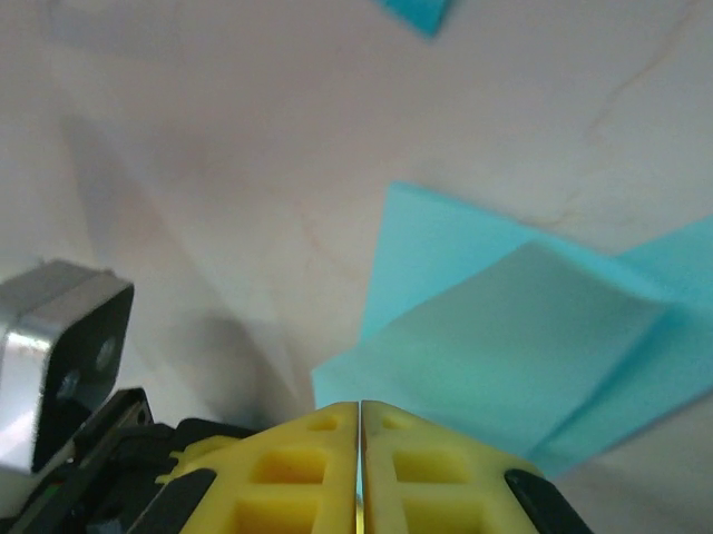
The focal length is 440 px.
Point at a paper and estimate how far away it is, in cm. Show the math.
Location: (506, 353)
Edges: (451, 288), (544, 436)
Size in pixels = √((544 - 451)² + (436 - 288)²) = 175 px
Physical size ≈ 4.0 cm
Depth = focal length × physical size / size in pixels = 440 × 4.0 / 175 = 10.1 cm
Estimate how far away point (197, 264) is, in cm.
19.4
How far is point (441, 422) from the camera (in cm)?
11.8
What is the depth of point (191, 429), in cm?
15.5
